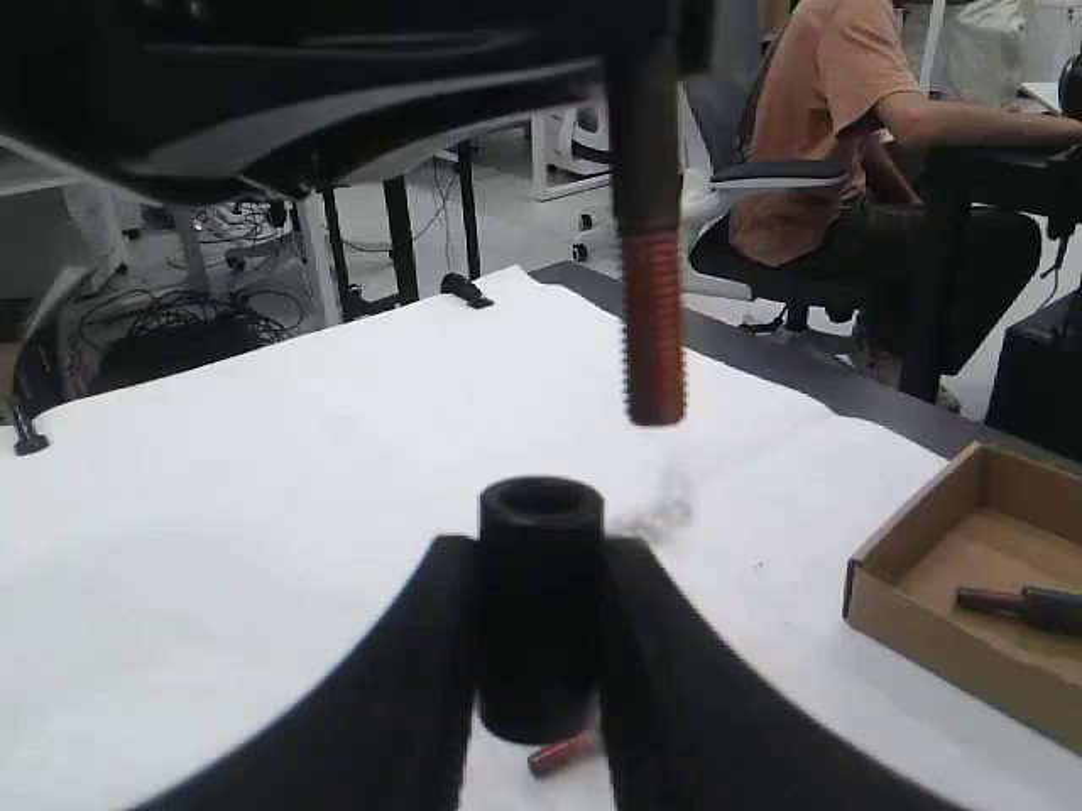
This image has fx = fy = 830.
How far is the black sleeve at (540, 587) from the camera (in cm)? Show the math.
Physical span ≈ 3.5 cm
Endpoints: (540, 477), (540, 744)
Apparent span = 744 - 477 = 267 px
Distance from the camera = focal length * physical span / apparent span = 830 * 3.5 / 267 = 10.9 cm
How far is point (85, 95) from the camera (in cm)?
11.1
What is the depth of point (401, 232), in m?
2.268
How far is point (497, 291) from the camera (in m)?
0.871
